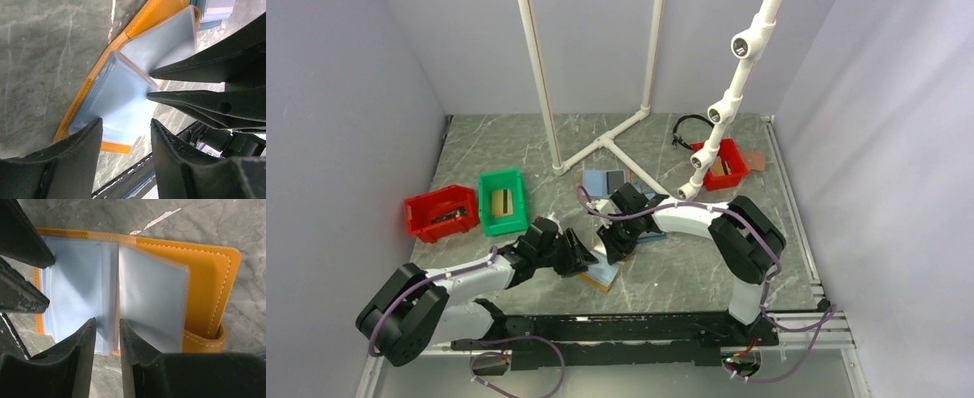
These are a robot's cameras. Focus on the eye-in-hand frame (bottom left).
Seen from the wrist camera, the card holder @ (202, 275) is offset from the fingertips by 0.060 m to the right.
